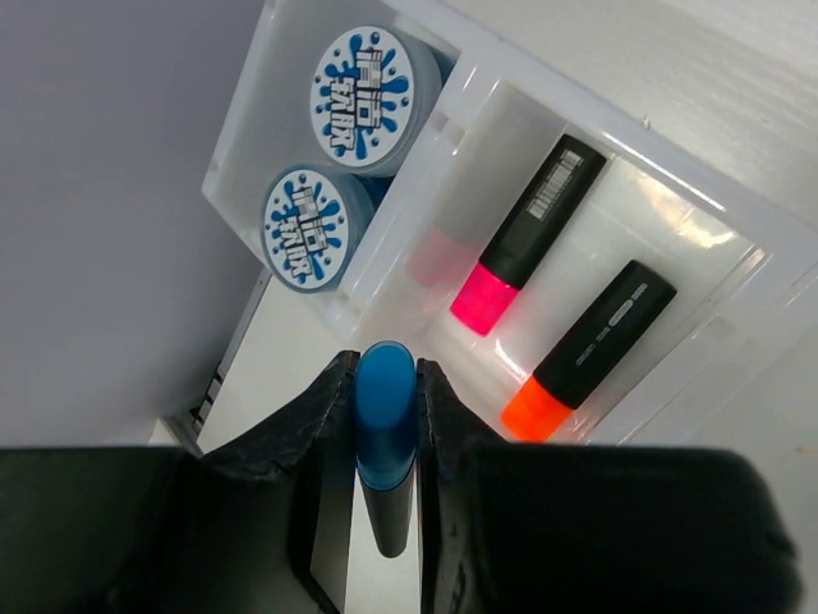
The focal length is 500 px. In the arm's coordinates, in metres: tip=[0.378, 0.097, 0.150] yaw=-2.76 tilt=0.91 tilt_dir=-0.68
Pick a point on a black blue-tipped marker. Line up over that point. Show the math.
Black blue-tipped marker: at (385, 416)
Spot straight below the gripper: (534, 319)
Offset right in the picture ~ 0.019 m (measured in the arm's xy plane; from this camera angle, the point appears left of the landing spot)
Offset up in the picture ~ -0.002 m
Picture right, in the arm's axes = (cos(yaw), sin(yaw)) = (cos(-2.76), sin(-2.76)) = (-0.928, -0.372)
Picture up, in the arm's axes = (-sin(yaw), cos(yaw)) = (0.372, -0.928)
Move = offset right * picture right + offset up * picture up = 0.019 * (-0.928, -0.372) + (-0.002) * (0.372, -0.928) = (-0.018, -0.005) m
Goal = tip + move = (0.378, 0.097) + (-0.018, -0.005) = (0.360, 0.092) m
Length of the move = sqrt((-0.018)**2 + (-0.005)**2) = 0.019 m
Lined up before moving (within 0.02 m)? 0.019 < 0.02, so yes
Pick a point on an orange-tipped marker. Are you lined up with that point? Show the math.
Orange-tipped marker: at (588, 352)
Spot straight below the gripper: (534, 319)
Offset right in the picture ~ 0.031 m
Offset up in the picture ~ -0.010 m
Picture right, in the arm's axes = (cos(yaw), sin(yaw)) = (cos(-2.76), sin(-2.76)) = (-0.928, -0.372)
Picture up, in the arm's axes = (-sin(yaw), cos(yaw)) = (0.372, -0.928)
Move = offset right * picture right + offset up * picture up = 0.031 * (-0.928, -0.372) + (-0.010) * (0.372, -0.928) = (-0.032, -0.002) m
Goal = tip + move = (0.378, 0.097) + (-0.032, -0.002) = (0.346, 0.095) m
Length of the move = sqrt((-0.032)**2 + (-0.002)**2) = 0.032 m
Lined up (within 0.02 m)? 0.032 >= 0.02, so no
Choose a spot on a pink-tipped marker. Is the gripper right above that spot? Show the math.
Pink-tipped marker: at (524, 237)
Spot straight below the gripper: (534, 319)
Offset right in the picture ~ 0.000 m
Offset up in the picture ~ 0.042 m
Picture right, in the arm's axes = (cos(yaw), sin(yaw)) = (cos(-2.76), sin(-2.76)) = (-0.928, -0.372)
Picture up, in the arm's axes = (-sin(yaw), cos(yaw)) = (0.372, -0.928)
Move = offset right * picture right + offset up * picture up = 0.000 * (-0.928, -0.372) + 0.042 * (0.372, -0.928) = (0.016, -0.039) m
Goal = tip + move = (0.378, 0.097) + (0.016, -0.039) = (0.394, 0.058) m
Length of the move = sqrt(0.016**2 + (-0.039)**2) = 0.042 m
Lined up (within 0.02 m)? 0.042 >= 0.02, so no
